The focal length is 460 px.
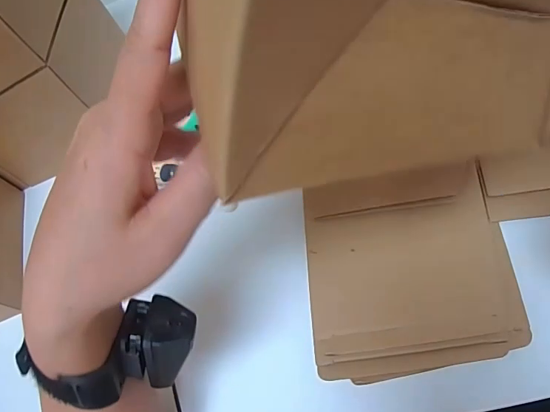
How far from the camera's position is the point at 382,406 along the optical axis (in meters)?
0.31

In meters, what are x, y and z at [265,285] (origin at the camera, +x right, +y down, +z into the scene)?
(-0.008, 0.065, 0.374)

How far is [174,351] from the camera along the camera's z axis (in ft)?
0.81

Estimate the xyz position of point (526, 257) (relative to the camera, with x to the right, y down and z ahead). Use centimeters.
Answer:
(20.1, 3.9, 32.6)

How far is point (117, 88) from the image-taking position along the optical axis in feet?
0.49

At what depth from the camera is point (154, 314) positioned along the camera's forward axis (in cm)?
23.6

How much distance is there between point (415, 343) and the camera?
318 mm

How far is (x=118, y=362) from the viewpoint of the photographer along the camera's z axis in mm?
237

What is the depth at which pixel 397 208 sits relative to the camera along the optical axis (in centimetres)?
36.9

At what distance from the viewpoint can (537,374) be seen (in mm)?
289

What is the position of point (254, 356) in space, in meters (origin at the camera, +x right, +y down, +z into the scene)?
(-0.019, 0.120, 0.354)

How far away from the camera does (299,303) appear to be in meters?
0.36
